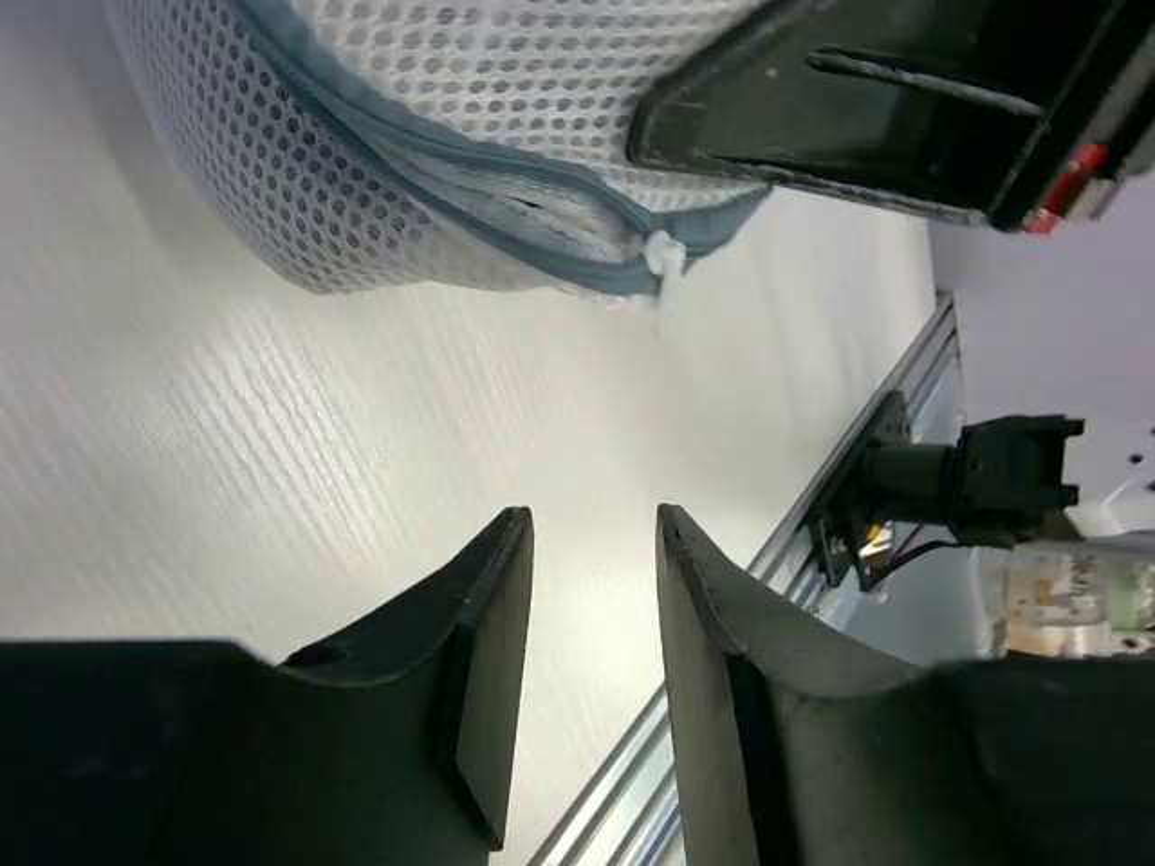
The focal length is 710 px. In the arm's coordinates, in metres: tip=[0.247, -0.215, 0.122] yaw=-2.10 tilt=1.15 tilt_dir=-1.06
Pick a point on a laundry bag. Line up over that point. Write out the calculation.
Laundry bag: pixel (383, 143)
Where the gripper would land: (321, 503)
Gap right in the image ≈ -0.044 m, after correcting for the viewing angle (in raw pixels, the point is right of the landing spot)
Gap up in the image ≈ 0.069 m
Image right, in the arm's axes = (cos(yaw), sin(yaw)) = (cos(-2.10), sin(-2.10)) = (-0.505, -0.863)
Image up, in the arm's axes = (-sin(yaw), cos(yaw)) = (0.863, -0.505)
Move = gap right × image right + gap up × image up = -0.044 × (-0.505, -0.863) + 0.069 × (0.863, -0.505) = (0.082, 0.003) m
New position = tip + move = (0.247, -0.215) + (0.082, 0.003) = (0.329, -0.212) m
Length of the move = √(0.082² + 0.003²) = 0.082 m
Lined up already (within 0.02 m)? 0.082 ≥ 0.02, so no
